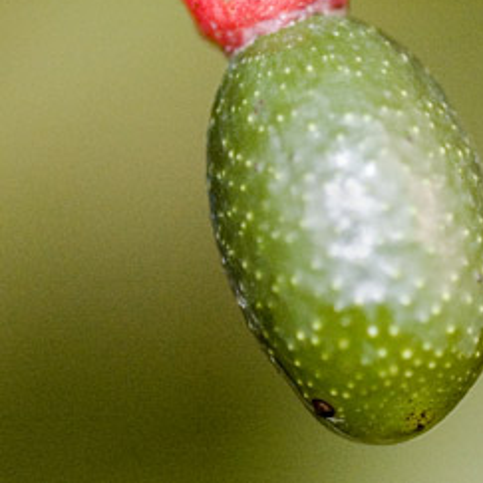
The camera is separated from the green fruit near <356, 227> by 5.3 cm.
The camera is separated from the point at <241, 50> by 5.8 cm.
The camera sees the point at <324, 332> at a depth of 5.3 cm.
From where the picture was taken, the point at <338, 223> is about 5.3 cm away.
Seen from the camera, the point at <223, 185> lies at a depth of 5.6 cm.
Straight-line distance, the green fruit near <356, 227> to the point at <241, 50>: 0.8 cm.
